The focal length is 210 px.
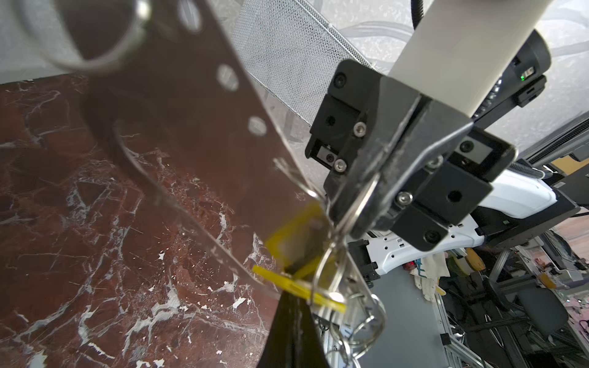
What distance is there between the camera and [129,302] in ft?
0.994

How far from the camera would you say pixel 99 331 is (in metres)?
0.271

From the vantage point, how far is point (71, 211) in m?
0.323

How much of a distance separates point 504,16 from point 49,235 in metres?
0.502

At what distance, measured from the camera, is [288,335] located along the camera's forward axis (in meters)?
0.067

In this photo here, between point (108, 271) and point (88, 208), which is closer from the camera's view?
point (108, 271)

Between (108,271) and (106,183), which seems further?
(106,183)

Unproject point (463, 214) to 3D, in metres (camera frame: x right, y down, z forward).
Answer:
(0.093, 0.016, 0.113)

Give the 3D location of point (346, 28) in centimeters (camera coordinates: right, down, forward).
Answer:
(13.1, -35.5, 50.6)

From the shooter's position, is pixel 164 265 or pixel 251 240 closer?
pixel 164 265

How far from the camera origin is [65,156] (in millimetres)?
360

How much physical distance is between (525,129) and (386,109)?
71.2 centimetres

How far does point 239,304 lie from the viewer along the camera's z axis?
38.5 centimetres

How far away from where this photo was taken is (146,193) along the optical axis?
392 mm

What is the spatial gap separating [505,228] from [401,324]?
0.415 m

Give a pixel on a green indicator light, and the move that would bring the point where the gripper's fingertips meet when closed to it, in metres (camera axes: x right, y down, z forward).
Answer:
(521, 77), offset (0.158, -0.119, 0.047)

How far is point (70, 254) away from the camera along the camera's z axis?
295 millimetres

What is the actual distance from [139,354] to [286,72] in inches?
23.92
